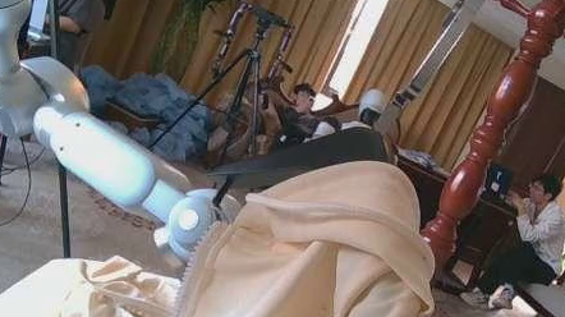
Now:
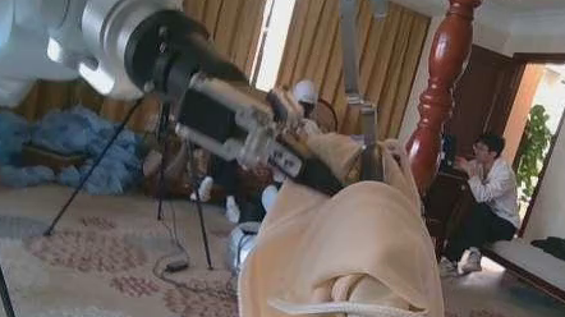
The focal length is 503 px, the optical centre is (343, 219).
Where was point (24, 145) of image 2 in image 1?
[108, 100]
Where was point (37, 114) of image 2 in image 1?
[124, 74]
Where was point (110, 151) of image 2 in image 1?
[182, 121]
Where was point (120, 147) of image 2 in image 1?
[192, 119]
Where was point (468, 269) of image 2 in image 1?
[499, 304]
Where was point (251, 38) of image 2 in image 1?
[335, 37]
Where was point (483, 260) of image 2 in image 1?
[516, 299]
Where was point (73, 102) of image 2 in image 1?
[158, 69]
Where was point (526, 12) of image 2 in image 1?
out of view
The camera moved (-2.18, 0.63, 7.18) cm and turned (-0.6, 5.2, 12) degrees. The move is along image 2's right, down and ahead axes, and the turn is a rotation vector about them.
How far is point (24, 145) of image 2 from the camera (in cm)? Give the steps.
Match in image 1: (108, 100)
Lens distortion: small
Without the rotation = (108, 100) rotated by (0.6, -5.2, -12) degrees = (28, 147)
Disparity in x = 28 - 24 = 4 px, too small to triangulate
Depth ~ 328.9 cm
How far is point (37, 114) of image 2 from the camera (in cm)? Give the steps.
Match in image 1: (124, 74)
Lens distortion: small
Without the rotation = (124, 74) rotated by (0.6, -5.2, -12) degrees = (39, 117)
Disparity in y = 117 - 114 = 3 px, too small to triangulate
Depth ~ 401.7 cm
